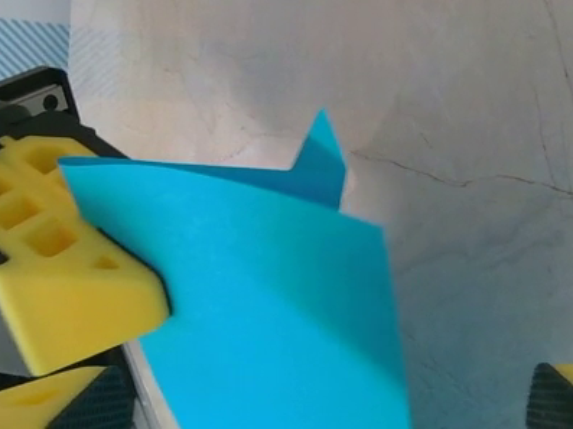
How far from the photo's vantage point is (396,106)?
16.8 cm

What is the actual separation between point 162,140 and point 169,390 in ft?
0.743

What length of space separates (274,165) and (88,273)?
11.6cm

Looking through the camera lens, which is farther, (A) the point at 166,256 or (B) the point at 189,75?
(B) the point at 189,75

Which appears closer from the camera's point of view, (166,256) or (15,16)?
(166,256)

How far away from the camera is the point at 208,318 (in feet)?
0.435

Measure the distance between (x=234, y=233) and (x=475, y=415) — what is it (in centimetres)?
8.7

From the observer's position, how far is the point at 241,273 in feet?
0.379

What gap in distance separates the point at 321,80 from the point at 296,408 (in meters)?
0.120

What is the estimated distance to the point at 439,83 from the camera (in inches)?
6.01

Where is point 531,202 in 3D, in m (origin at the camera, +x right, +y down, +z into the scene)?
(0.058, -0.003, 0.130)

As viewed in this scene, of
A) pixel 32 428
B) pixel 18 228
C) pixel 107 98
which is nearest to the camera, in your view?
pixel 32 428

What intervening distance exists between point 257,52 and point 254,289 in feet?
0.509

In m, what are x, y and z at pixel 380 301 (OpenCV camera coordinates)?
(0.015, 0.014, 0.091)

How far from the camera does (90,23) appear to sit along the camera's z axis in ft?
1.766

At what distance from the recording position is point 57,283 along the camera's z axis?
13.3cm

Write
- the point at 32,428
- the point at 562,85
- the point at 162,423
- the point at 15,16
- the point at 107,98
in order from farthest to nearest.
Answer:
1. the point at 15,16
2. the point at 107,98
3. the point at 162,423
4. the point at 562,85
5. the point at 32,428

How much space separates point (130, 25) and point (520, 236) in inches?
14.28

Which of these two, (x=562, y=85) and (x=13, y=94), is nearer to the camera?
(x=562, y=85)

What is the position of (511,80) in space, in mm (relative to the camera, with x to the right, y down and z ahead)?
(54, -32, 131)

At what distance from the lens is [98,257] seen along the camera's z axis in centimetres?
13.8

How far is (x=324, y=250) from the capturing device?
0.095 meters

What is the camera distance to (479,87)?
14.0 centimetres
